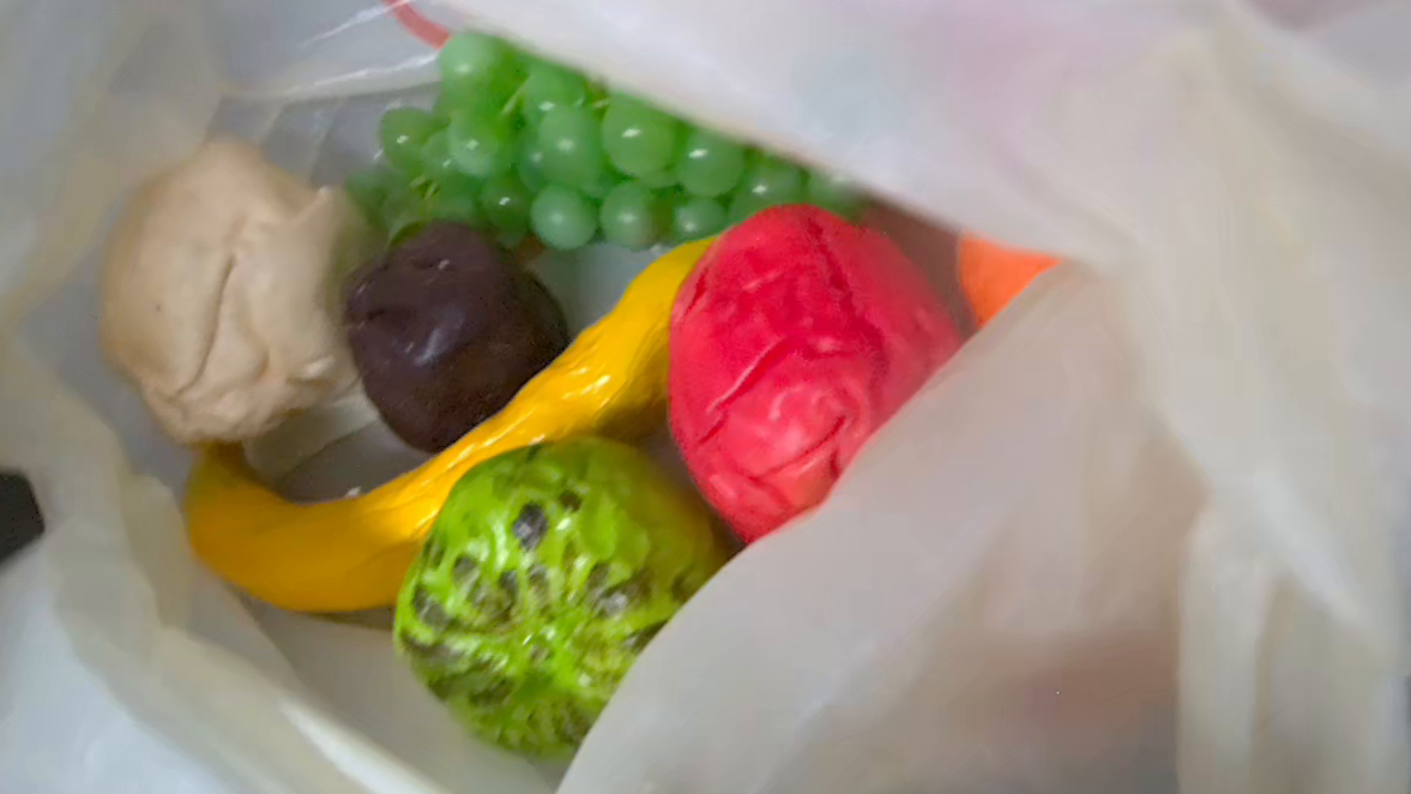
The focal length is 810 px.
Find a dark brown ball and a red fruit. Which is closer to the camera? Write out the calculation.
Dark brown ball: at (452, 323), depth ~ 20.3 cm
Red fruit: at (812, 328), depth ~ 16.2 cm
Depths: 16.2 < 20.3
Answer: red fruit
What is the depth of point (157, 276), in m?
0.205
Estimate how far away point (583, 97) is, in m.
0.208
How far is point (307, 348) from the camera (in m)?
0.218
